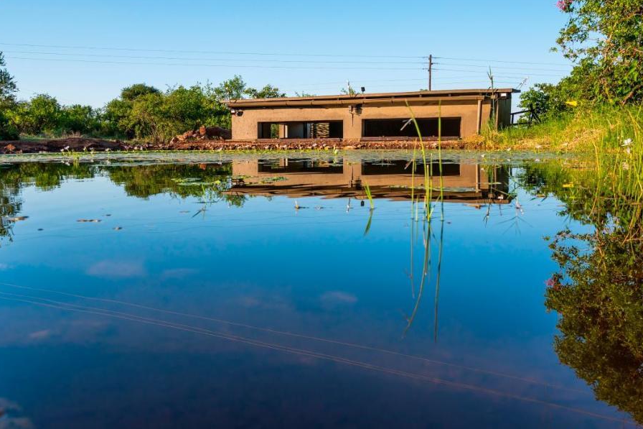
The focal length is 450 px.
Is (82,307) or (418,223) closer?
(82,307)

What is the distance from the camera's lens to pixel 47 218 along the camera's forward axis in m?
3.95

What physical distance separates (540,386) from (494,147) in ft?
55.7

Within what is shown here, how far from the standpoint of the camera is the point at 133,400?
1.24 meters

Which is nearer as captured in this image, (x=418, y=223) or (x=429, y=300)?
(x=429, y=300)

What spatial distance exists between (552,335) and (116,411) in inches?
61.0

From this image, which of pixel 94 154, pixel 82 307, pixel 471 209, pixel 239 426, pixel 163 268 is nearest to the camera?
pixel 239 426

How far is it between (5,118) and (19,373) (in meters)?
38.5

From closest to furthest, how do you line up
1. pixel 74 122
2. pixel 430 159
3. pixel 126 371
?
pixel 126 371 < pixel 430 159 < pixel 74 122

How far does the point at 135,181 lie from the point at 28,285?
545 centimetres

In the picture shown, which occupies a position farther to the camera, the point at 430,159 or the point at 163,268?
the point at 430,159

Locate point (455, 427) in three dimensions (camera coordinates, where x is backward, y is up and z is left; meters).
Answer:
(-1.24, -0.55, -0.34)

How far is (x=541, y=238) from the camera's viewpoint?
342 centimetres

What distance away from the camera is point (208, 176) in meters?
8.10

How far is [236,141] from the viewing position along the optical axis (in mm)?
22134

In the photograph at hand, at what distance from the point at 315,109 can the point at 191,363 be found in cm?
2112

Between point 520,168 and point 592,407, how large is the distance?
9.18 metres

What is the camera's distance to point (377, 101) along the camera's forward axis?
20.6 metres

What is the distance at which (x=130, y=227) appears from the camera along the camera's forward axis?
11.7 feet

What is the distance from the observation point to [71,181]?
293 inches

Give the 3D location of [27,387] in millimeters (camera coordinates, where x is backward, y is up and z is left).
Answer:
(-1281, -518, 881)

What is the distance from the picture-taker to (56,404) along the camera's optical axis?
1.22 metres

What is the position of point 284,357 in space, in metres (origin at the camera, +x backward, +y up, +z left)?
(-1.55, -0.48, 0.13)
